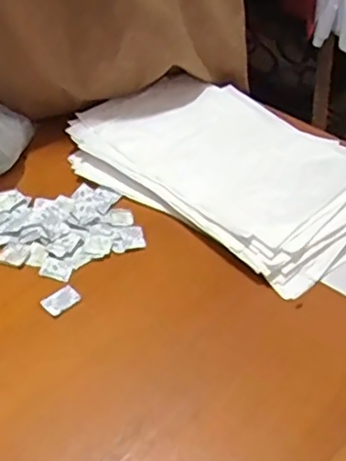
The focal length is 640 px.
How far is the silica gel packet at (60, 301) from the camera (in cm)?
75.1
